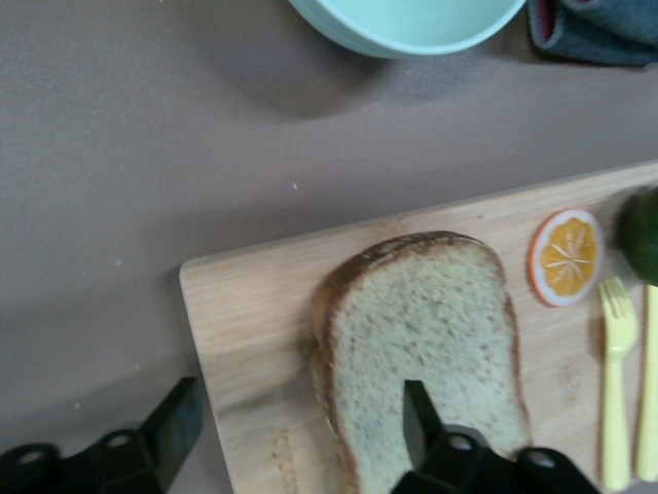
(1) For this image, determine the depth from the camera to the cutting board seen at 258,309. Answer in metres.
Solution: 0.179 m.
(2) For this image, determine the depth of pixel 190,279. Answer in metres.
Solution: 0.168 m.
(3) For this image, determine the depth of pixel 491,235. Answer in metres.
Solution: 0.216 m.
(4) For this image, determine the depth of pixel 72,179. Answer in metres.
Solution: 0.158 m.
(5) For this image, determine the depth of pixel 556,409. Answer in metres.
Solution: 0.255 m.
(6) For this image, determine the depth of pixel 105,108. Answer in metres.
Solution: 0.158 m.
